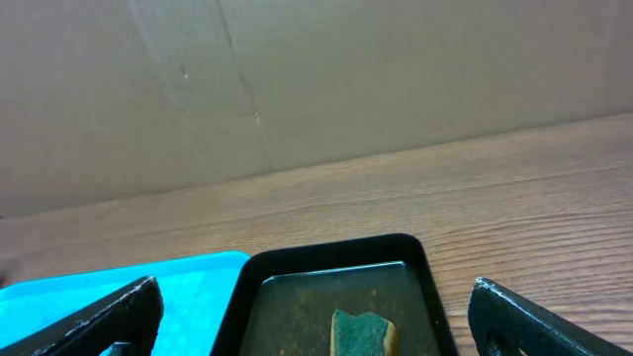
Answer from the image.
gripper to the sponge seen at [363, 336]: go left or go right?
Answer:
Right
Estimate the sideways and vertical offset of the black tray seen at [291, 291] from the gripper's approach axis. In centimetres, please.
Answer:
2.5 cm left, 18.3 cm down
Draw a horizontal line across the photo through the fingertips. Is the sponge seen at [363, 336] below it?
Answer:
Yes
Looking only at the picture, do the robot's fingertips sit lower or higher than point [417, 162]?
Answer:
Lower
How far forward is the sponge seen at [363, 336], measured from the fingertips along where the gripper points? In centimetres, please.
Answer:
10.3 cm
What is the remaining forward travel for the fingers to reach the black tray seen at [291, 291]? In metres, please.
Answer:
0.190 m
